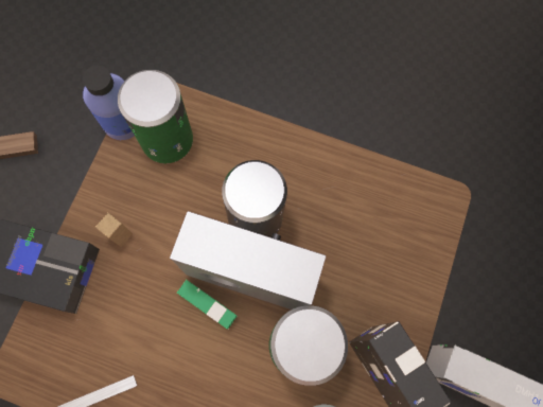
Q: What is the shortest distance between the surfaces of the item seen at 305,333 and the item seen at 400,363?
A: About 0.018 m.
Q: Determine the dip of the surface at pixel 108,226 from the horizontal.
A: About 1°.
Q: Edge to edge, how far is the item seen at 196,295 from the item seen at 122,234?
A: About 0.089 m.
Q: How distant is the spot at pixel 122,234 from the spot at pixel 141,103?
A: About 0.157 m.
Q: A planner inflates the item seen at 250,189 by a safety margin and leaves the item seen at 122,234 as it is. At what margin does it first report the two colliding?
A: About 0.116 m.
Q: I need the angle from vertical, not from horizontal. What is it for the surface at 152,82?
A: About 90°.
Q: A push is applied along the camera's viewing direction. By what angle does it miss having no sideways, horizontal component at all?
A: About 16°.
